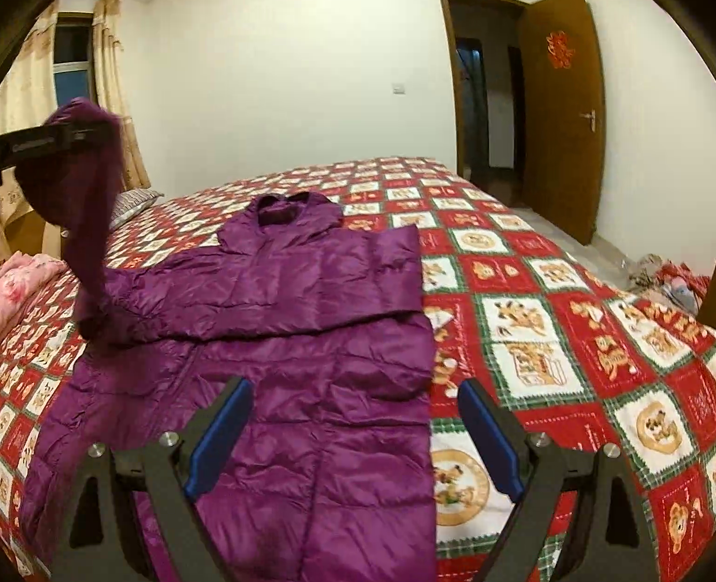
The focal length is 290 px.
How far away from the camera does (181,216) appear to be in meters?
0.83

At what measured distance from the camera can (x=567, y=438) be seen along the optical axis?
0.460 ft

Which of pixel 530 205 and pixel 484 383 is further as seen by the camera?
pixel 530 205

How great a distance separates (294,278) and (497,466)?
0.30 m

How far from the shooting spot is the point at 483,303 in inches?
11.05

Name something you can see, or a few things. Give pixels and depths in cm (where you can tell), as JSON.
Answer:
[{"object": "brown door", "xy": [561, 111], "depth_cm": 143.1}, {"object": "sleeve", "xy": [91, 209]}, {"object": "purple puffer jacket", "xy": [291, 339], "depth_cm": 23.7}]

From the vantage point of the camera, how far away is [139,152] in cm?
146.5

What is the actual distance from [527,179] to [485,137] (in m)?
1.38

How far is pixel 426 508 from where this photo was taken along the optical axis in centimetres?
11.7

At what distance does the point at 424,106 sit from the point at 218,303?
7.240 ft

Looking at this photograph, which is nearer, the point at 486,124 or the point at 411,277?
the point at 411,277

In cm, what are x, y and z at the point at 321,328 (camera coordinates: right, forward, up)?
(-3.1, 24.0, -3.2)

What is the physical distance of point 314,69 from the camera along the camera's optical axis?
1.61 m

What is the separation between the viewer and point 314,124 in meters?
1.85

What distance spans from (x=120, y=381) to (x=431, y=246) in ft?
1.43

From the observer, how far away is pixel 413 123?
1.90 meters

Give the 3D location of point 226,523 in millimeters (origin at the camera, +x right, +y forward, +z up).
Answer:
(-78, 112, -137)

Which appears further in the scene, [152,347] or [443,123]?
[443,123]
